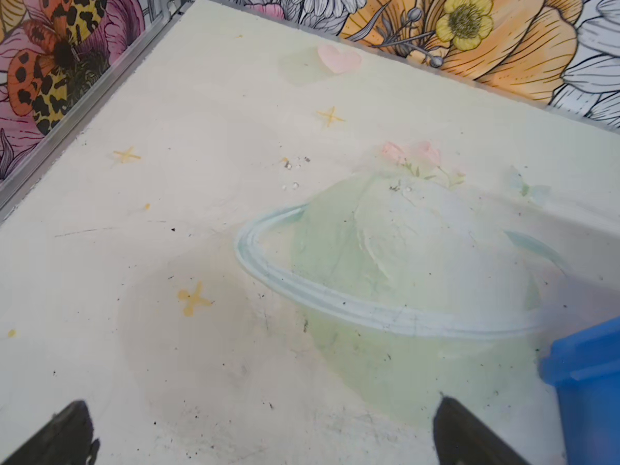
How much distance separates the camera from the spot at (x=524, y=374)?
A) 12.7 centimetres
B) 26.5 centimetres
C) 114.8 centimetres
D) 55.1 centimetres
B)
How much distance separates the camera from the spot at (x=383, y=412)?
A) 50.1 centimetres
B) 22.9 centimetres
B)
How much distance separates the camera from the spot at (x=566, y=202)?
A) 375.0 centimetres
B) 78.9 centimetres
C) 172.0 centimetres
D) 36.2 centimetres
D)
How much distance separates the camera from the spot at (x=331, y=73)?
A) 24.9 centimetres
B) 39.0 centimetres
B)
How much distance separates the camera from the spot at (x=107, y=358)?
A) 2.6 centimetres
B) 20.4 centimetres
C) 5.2 centimetres
D) 10.3 centimetres
B)
How much distance separates the camera from the spot at (x=442, y=179)?
A) 23.5 centimetres
B) 34.3 centimetres
B)
Depth estimate for the spot at (x=492, y=363), please.
A) 16.0 centimetres
B) 26.3 centimetres
B)
